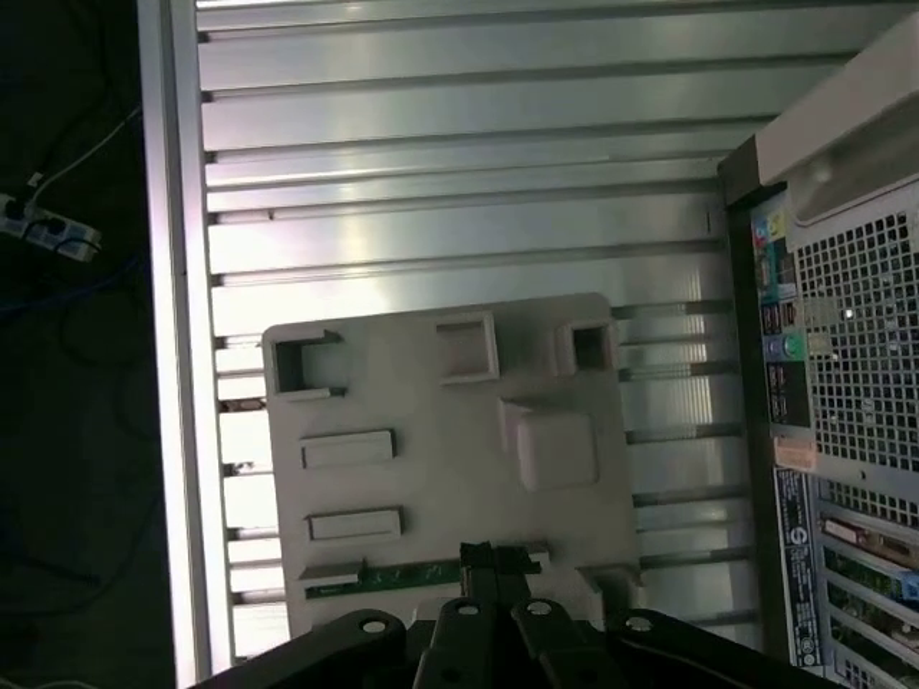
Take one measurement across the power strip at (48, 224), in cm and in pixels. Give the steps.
Real span ≈ 7.3 cm
Endpoints: (40, 246), (53, 212)
Span in the image = sqrt((53 - 40)^2 + (246 - 212)^2) = 36 px
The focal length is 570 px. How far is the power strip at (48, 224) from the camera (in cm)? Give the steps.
Depth = focal length * real span / span in the image = 570 * 7.3 / 36 = 115.6 cm
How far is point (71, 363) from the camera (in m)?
1.163
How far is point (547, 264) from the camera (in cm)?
36.1
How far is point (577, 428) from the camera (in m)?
0.213
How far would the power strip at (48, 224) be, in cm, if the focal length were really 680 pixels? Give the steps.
Depth = focal length * real span / span in the image = 680 * 7.3 / 36 = 137.9 cm
